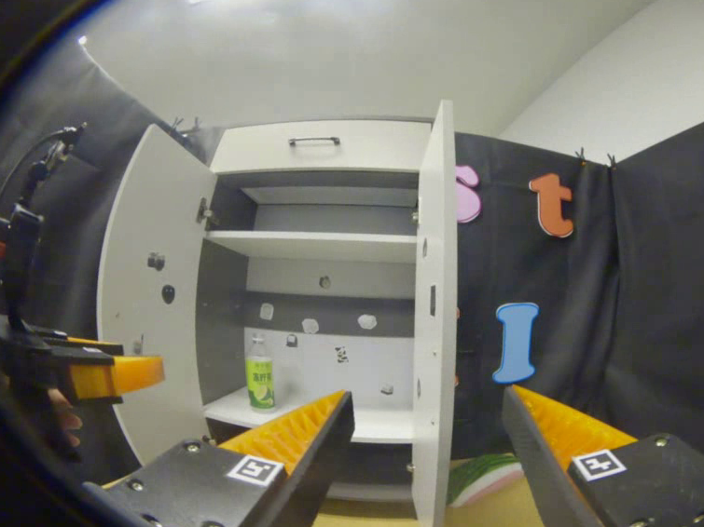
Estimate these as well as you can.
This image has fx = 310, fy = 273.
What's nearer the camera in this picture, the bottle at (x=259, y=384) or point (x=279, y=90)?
bottle at (x=259, y=384)
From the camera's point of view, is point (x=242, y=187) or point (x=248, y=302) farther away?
point (x=248, y=302)
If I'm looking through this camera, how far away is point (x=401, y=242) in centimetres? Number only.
57.0
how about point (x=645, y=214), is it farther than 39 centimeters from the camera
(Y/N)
Y.
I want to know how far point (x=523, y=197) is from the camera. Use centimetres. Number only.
89.7
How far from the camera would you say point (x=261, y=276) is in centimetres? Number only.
84.6
